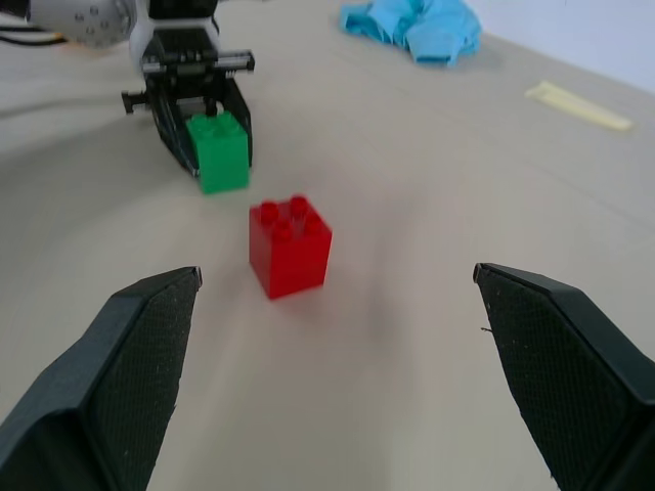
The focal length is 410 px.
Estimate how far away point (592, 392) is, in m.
0.063
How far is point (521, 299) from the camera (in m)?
0.083
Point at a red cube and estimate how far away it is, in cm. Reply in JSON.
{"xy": [290, 235], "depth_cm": 18.7}
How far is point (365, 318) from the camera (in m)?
0.202
